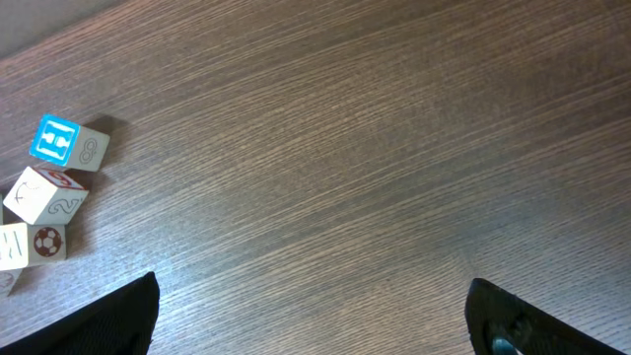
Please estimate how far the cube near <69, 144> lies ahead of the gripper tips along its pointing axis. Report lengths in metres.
~0.132 m
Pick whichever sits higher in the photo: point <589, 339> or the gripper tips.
The gripper tips
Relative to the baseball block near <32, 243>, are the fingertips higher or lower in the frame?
Lower
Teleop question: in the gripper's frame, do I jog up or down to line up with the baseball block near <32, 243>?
Down
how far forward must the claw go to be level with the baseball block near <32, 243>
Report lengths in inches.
~4.0 in
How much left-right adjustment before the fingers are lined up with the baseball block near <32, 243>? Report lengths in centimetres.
Left 18.9 cm
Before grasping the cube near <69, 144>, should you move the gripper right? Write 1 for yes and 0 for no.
0
